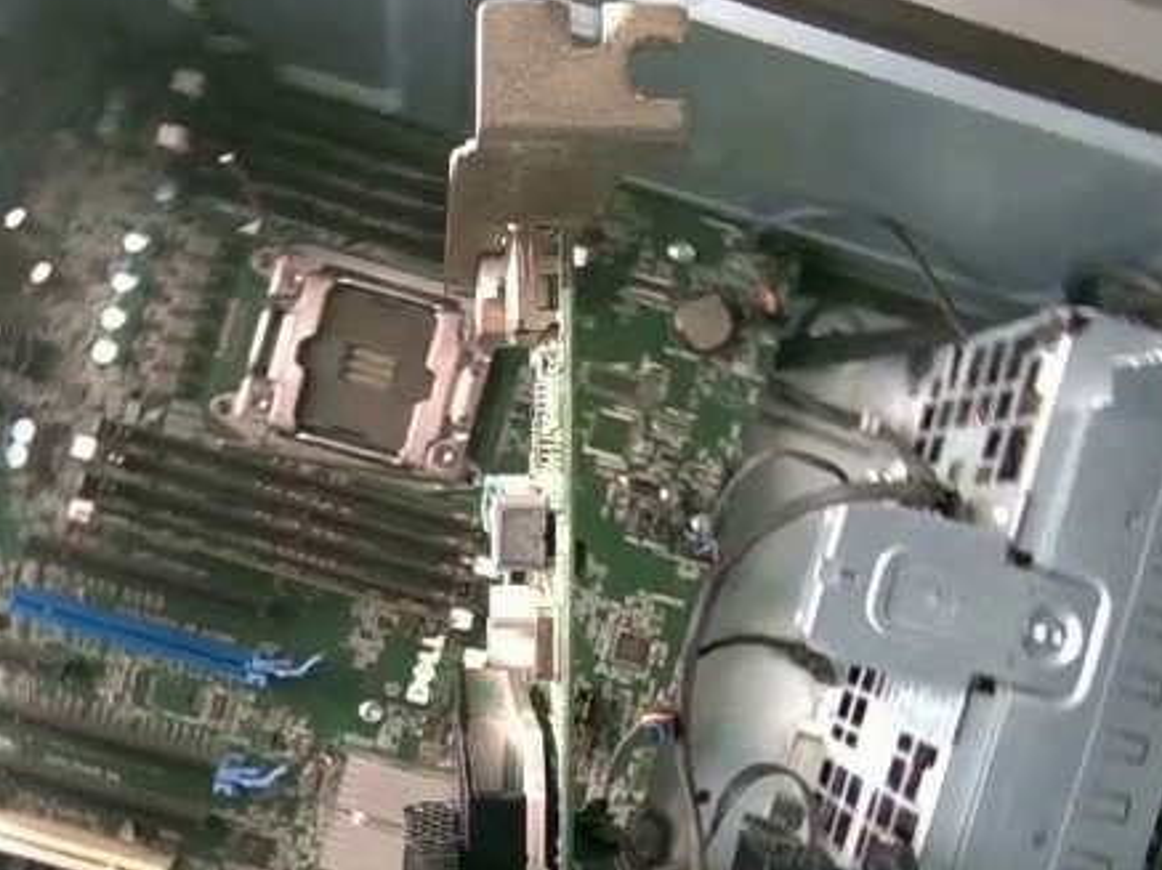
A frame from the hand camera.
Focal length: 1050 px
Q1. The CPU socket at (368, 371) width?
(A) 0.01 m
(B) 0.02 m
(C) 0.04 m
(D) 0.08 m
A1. (D)

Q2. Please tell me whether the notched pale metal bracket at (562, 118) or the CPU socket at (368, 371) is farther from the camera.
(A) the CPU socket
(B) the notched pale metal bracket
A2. (A)

